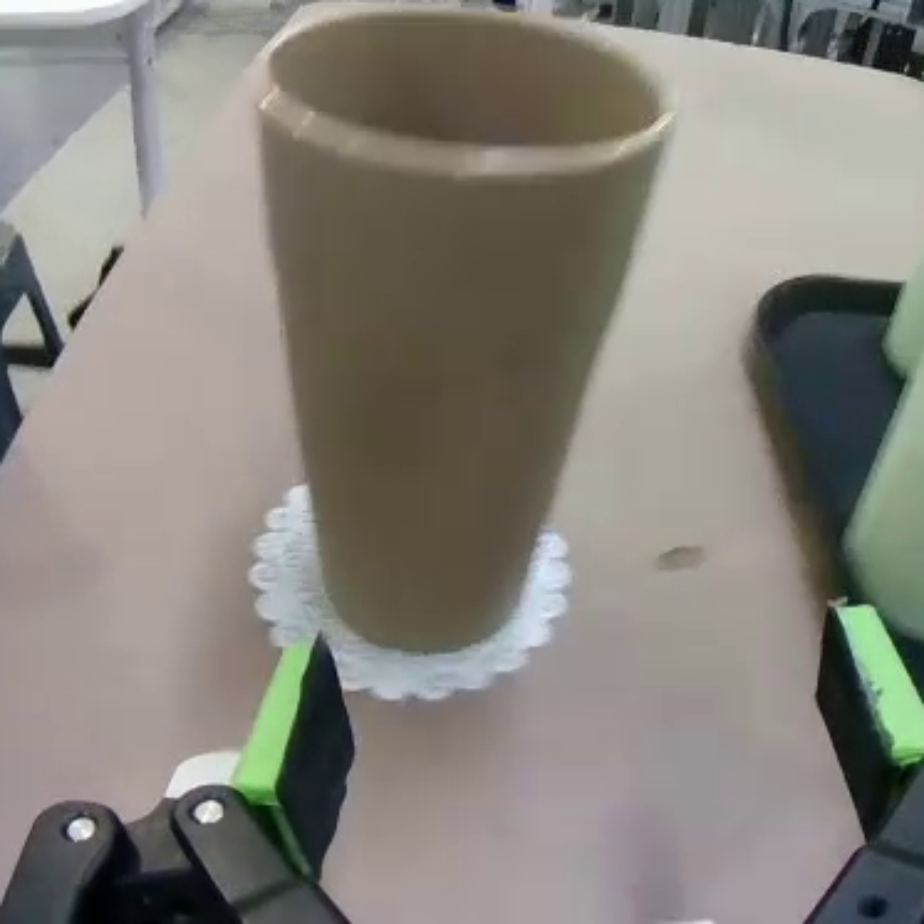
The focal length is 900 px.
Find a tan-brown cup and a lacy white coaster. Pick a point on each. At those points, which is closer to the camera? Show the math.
Tan-brown cup: at (452, 330), depth ≈ 16.6 cm
Lacy white coaster: at (397, 670), depth ≈ 24.0 cm
Depths: 16.6 < 24.0
Closer to the camera: tan-brown cup
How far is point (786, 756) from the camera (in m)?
0.236
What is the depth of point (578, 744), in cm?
23.1
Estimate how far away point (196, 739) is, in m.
0.209
